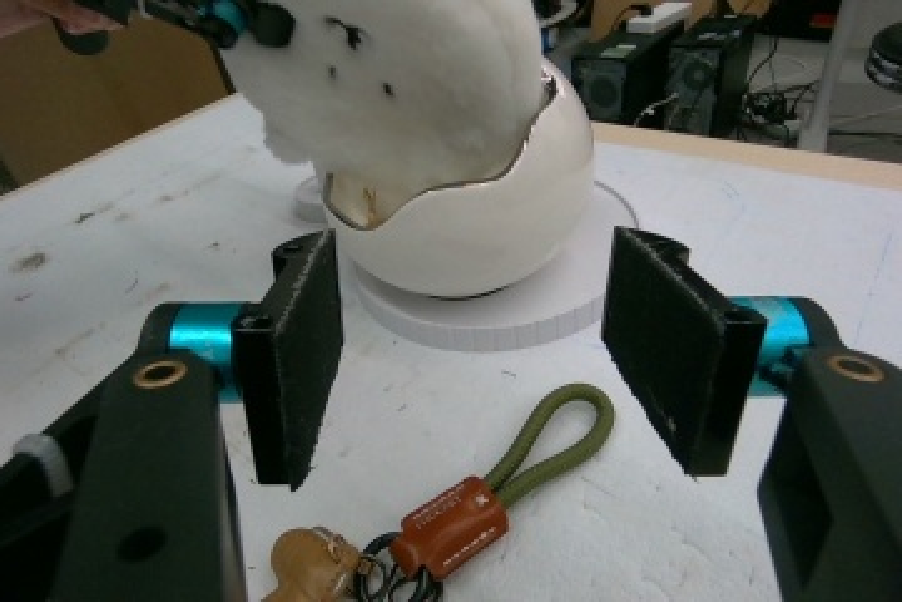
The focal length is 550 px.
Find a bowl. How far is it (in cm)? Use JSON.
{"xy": [489, 214], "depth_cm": 21.9}
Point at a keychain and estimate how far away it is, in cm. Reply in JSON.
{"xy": [489, 490], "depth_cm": 19.4}
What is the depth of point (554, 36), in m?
2.763
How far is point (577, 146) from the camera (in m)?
0.233
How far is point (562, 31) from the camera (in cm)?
282.2
